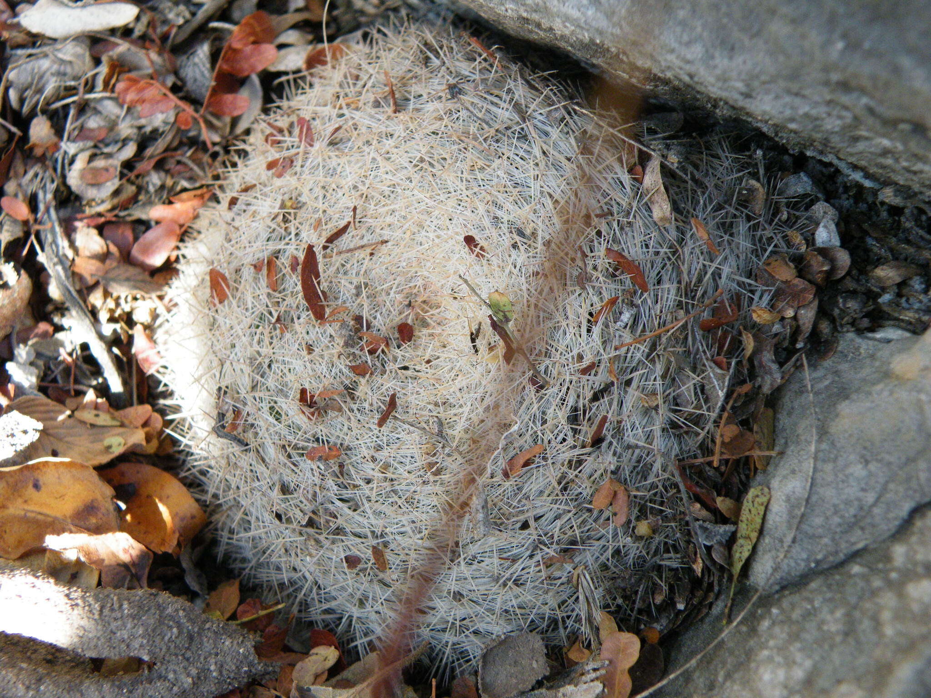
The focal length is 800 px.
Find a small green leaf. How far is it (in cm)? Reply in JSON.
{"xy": [748, 529], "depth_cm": 14.1}
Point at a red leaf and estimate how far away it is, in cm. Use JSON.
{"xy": [312, 284], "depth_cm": 14.6}
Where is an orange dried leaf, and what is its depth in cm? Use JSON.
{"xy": [154, 506], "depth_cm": 16.3}
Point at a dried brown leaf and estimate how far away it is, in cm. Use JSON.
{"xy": [72, 435], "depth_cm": 16.4}
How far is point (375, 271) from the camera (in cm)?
14.4
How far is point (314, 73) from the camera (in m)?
0.175
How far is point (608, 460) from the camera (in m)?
0.142
